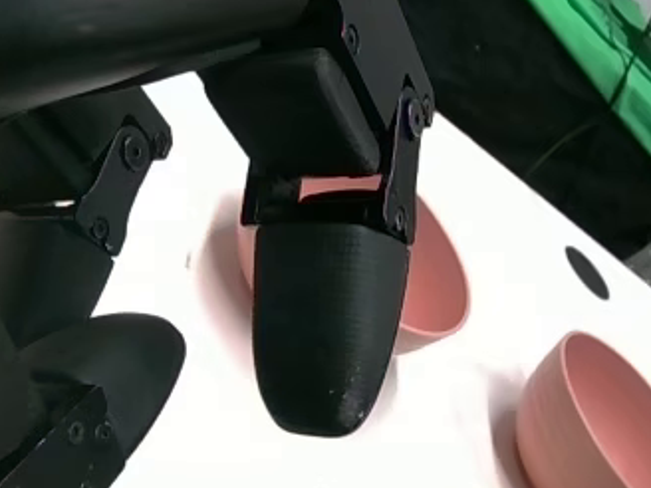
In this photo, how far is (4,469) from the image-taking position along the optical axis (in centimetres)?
9.0

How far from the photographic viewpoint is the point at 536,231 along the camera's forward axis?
2.209 ft

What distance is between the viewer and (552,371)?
0.396 m

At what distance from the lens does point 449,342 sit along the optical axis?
446 millimetres

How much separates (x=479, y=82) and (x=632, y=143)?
27.9cm

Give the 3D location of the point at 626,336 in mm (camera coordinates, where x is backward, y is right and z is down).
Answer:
(-659, 251, 77)

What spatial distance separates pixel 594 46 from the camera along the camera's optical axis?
1.018 metres

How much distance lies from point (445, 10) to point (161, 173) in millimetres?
679

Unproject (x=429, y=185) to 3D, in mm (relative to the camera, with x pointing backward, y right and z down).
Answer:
(-570, 75, -43)

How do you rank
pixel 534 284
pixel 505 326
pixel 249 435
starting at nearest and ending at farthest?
1. pixel 249 435
2. pixel 505 326
3. pixel 534 284

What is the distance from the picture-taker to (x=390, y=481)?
337 mm

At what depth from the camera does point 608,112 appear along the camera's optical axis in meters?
1.085

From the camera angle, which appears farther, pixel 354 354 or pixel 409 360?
pixel 409 360

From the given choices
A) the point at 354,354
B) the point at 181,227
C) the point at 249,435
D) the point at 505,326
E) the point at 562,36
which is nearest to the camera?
the point at 354,354

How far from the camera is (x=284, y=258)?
0.402 ft

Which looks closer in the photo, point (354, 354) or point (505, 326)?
point (354, 354)

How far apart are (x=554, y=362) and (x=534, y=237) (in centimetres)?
27.2

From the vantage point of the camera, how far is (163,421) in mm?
273

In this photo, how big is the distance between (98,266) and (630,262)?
1.313 m

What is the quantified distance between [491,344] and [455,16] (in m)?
0.589

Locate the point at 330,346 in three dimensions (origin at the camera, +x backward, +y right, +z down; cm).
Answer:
(-11.9, 0.1, 1.5)

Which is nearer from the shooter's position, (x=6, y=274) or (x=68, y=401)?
(x=68, y=401)
